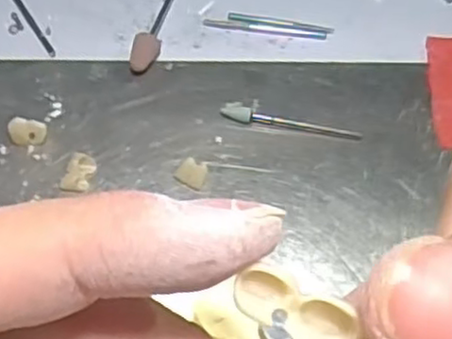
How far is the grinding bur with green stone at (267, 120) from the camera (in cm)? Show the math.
Endpoints: (222, 107), (359, 139)
True size ≈ 4.7 cm
Size in pixels = √((359 − 222)² + (139 − 107)²) = 141 px
Focal length ≈ 700 px
Distance = focal length × true size ÷ size in pixels = 700 × 4.7 ÷ 141 = 23.3 cm
